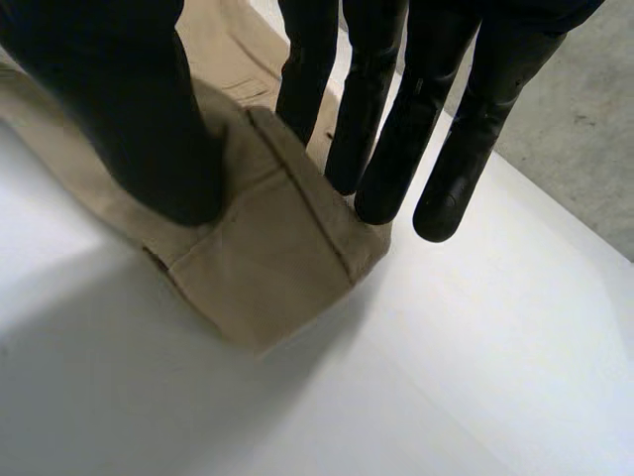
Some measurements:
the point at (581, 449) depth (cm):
20
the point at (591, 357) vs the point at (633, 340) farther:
point at (633, 340)
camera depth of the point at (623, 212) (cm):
58
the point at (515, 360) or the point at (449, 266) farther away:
point at (449, 266)
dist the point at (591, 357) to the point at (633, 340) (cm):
12
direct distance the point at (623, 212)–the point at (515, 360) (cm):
50
